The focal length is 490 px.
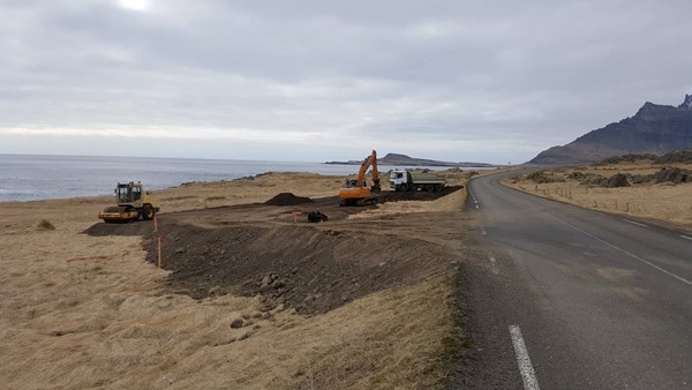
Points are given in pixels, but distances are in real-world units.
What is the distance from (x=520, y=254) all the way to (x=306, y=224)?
478 inches

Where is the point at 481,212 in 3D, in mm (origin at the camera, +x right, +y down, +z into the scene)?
(7723, 1019, 28188)

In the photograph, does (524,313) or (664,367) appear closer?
(664,367)

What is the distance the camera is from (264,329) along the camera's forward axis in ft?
36.6

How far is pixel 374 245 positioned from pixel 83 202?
163 ft

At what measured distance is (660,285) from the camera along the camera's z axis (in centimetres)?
1056

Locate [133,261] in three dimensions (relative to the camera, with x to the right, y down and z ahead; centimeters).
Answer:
(-920, 287, 2138)

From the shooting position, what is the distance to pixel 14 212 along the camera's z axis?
145 ft

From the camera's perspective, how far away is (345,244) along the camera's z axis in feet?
55.7

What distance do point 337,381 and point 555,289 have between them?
5.88 m

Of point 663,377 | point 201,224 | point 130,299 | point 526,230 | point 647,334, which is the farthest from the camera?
point 201,224

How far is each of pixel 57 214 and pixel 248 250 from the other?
31008 mm

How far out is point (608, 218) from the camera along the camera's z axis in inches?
992

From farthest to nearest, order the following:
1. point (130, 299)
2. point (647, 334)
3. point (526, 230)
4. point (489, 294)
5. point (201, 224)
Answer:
point (201, 224) → point (526, 230) → point (130, 299) → point (489, 294) → point (647, 334)

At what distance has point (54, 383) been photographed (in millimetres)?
9461

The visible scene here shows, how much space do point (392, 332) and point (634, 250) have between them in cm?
1109

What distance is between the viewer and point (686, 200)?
3788cm

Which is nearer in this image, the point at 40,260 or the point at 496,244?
the point at 496,244

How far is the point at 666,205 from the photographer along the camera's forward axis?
34.5 m

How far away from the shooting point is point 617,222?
2350 cm

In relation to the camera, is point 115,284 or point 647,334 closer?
point 647,334

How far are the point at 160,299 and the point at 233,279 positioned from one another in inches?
109

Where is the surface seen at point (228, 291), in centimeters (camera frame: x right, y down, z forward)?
(-368, 303, 1554)
